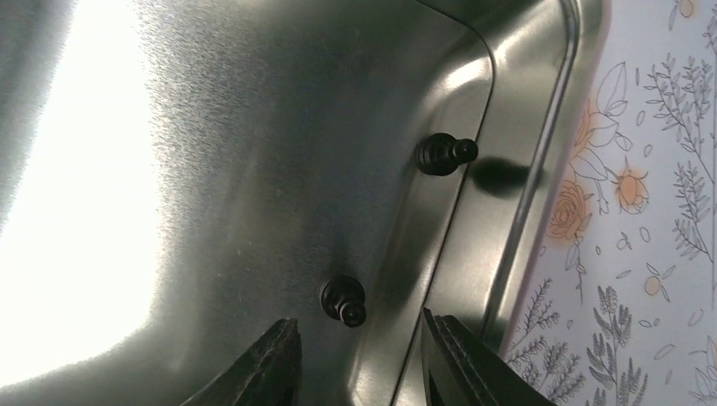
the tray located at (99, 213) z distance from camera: 12.0cm.
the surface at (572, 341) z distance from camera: 16.5cm.
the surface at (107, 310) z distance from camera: 12.2cm.
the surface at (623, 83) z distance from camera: 16.5cm.
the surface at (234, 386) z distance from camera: 6.1cm.
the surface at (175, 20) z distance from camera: 12.3cm.
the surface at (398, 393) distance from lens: 14.6cm.
